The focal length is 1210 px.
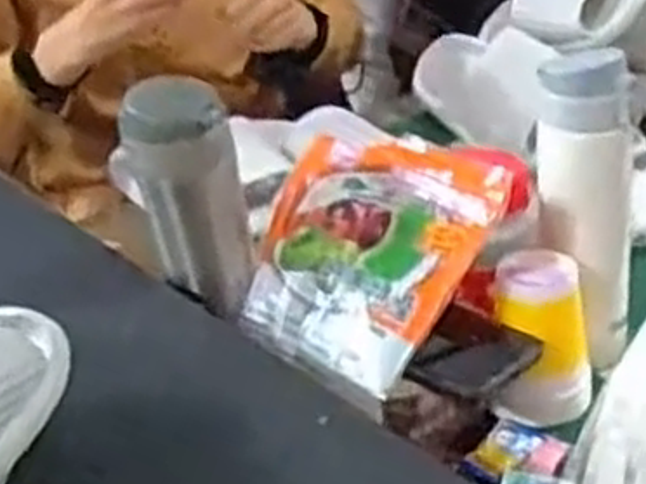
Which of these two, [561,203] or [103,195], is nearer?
[561,203]

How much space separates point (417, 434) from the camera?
0.788m

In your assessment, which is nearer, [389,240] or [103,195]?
[389,240]

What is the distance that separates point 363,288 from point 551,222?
14.2 centimetres

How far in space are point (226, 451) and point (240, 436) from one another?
0.050 feet

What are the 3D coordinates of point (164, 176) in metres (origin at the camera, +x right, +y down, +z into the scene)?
(-0.102, -0.043, 0.809)

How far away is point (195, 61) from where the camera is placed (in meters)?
1.326

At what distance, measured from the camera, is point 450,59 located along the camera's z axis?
1.269 meters

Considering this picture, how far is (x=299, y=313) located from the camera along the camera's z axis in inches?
31.33

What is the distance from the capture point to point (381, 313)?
0.766 m

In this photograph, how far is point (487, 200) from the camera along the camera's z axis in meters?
0.763

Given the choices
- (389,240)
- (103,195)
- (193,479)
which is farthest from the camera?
(103,195)

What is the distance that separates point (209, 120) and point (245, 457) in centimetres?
24.0

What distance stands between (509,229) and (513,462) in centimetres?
17.1

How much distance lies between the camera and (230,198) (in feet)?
2.740

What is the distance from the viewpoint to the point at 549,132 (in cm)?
79.9

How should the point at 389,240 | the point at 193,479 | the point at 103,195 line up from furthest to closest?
the point at 103,195 → the point at 389,240 → the point at 193,479

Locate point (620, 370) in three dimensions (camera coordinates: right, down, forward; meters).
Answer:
(0.202, 0.088, 0.812)

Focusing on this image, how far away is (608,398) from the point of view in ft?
2.596

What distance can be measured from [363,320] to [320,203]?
9.2 centimetres

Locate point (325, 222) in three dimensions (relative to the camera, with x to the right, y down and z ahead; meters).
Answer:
(0.002, -0.013, 0.814)

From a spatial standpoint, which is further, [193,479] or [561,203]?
[561,203]

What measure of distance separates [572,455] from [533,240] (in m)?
0.168
